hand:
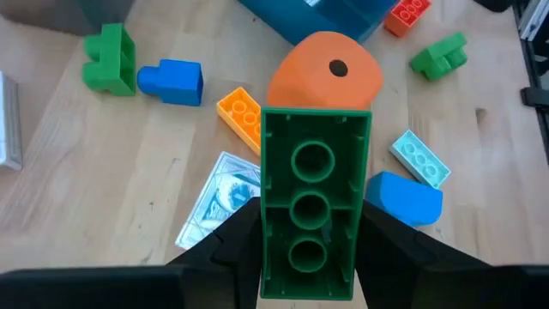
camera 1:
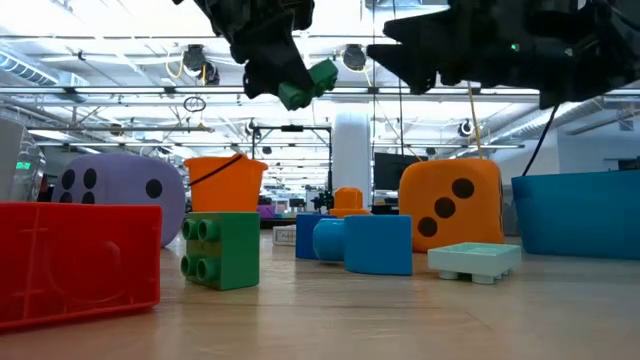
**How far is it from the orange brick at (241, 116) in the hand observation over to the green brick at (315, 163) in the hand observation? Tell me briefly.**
approx 18.8 centimeters

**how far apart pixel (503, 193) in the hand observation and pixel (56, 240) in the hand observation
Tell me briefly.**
Roughly 45.2 centimeters.

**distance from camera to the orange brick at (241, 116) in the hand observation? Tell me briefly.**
About 27.2 centimeters.

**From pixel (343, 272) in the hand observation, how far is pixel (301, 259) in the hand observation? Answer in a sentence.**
I get 1.6 centimeters.

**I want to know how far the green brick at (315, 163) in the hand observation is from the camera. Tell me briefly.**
Maybe 9.5 centimeters.

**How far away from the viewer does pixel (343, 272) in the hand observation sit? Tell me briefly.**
About 9.8 centimeters.

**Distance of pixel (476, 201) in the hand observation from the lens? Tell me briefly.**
Close to 30.5 centimeters.

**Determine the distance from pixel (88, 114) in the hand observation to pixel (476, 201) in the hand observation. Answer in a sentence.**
It's about 41.6 centimeters.

